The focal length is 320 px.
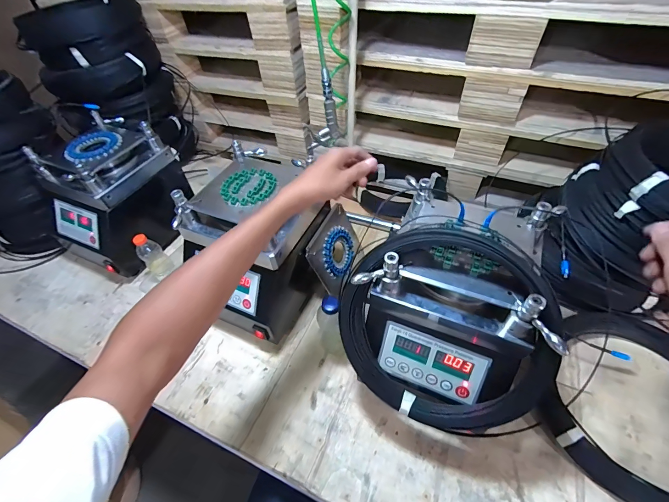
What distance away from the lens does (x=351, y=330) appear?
48.6cm

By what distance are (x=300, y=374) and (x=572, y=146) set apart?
0.846 meters

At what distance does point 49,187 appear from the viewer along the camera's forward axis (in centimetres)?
81.0

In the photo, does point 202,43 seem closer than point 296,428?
No

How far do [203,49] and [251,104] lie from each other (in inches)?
8.87

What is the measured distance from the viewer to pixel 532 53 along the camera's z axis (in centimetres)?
69.8

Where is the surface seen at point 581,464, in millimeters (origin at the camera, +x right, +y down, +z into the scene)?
(388, 336, 499)

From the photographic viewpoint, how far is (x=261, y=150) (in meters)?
0.695

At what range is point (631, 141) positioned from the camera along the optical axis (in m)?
0.577

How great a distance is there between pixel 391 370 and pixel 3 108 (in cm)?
103.6

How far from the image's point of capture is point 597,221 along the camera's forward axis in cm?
59.6

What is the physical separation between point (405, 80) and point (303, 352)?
0.907m

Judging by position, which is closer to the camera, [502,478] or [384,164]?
[502,478]

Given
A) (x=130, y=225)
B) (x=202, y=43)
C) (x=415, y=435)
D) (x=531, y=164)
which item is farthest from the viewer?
(x=202, y=43)

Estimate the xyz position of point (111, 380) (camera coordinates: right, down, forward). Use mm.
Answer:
(-195, 113, 278)

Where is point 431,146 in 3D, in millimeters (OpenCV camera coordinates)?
(305, -328, 996)

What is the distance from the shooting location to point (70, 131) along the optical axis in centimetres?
97.4

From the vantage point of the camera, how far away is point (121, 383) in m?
0.280

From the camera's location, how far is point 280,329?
2.208 ft

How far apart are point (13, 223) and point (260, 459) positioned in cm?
88.4

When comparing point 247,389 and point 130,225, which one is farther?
point 130,225

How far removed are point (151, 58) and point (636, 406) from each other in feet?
4.947

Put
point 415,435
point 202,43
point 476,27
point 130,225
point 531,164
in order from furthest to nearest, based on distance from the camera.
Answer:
1. point 202,43
2. point 531,164
3. point 130,225
4. point 476,27
5. point 415,435
